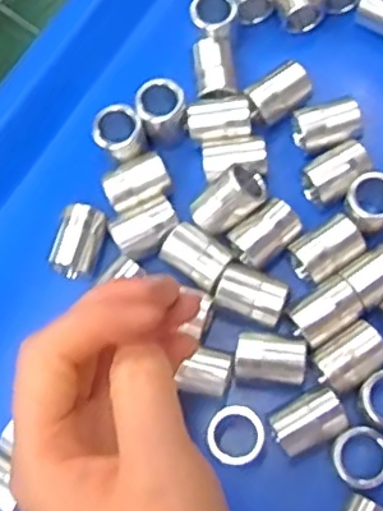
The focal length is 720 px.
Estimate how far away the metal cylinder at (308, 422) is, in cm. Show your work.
Edge pixels: (274, 437), (342, 405)
True size ≈ 3.3 cm
Apparent size = √((342 - 274)² + (437 - 405)²) = 75 px
Distance = focal length · true size / apparent size = 720 · 3.3 / 75 = 31.7 cm
